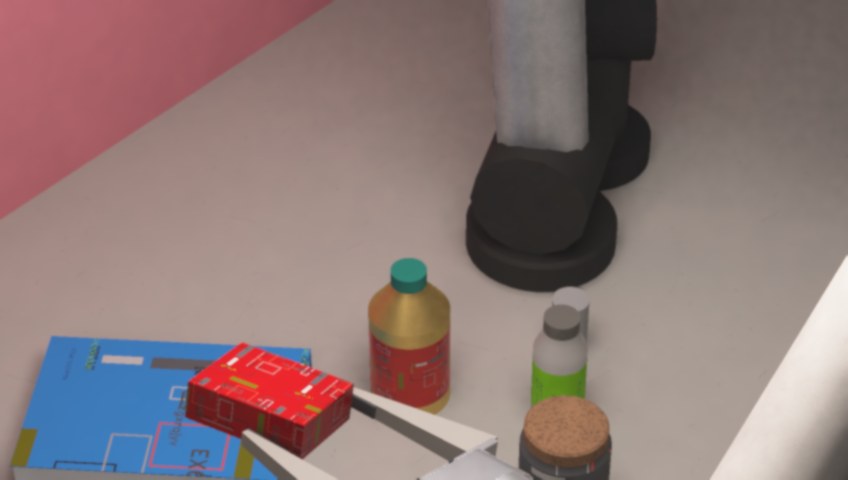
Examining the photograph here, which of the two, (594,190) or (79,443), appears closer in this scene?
(79,443)

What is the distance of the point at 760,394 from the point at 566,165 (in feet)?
0.847

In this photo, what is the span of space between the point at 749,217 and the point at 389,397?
42.8 cm

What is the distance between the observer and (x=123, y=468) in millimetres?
1604

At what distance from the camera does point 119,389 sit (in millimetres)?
1673

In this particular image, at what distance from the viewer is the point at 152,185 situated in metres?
1.928

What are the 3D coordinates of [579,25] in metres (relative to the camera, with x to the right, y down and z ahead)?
(0.131, -0.181, 1.676)

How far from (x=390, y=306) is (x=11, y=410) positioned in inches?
13.57

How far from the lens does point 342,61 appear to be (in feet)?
6.840

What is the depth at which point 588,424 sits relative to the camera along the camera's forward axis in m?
1.520

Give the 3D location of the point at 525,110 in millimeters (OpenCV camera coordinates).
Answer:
(87, -111, 1710)

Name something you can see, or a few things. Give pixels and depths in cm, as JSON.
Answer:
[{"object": "bottle", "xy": [410, 339], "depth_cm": 162.2}, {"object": "jar", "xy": [565, 440], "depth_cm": 150.7}]

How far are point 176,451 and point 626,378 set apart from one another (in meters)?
0.394

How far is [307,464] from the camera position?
1.229 metres

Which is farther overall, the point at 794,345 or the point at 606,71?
the point at 606,71

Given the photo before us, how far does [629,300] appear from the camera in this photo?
1797 mm

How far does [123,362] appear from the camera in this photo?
169.8 centimetres

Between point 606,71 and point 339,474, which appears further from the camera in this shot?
point 606,71
